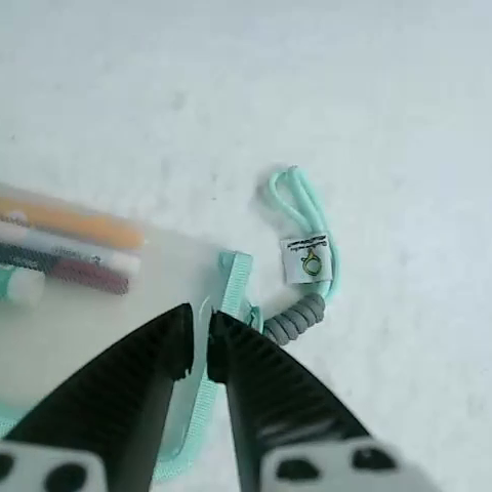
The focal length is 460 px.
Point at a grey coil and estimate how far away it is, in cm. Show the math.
Pixel: (284, 328)
Endpoints: (289, 308), (303, 331)
Size in the image = √((303 − 289)² + (331 − 308)²) = 27 px
True size ≈ 1.4 cm
Distance from the camera = focal length × true size ÷ size in the image = 460 × 1.4 ÷ 27 = 23.9 cm
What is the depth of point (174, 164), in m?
0.287
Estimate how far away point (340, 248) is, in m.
0.284
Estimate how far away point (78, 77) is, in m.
0.296
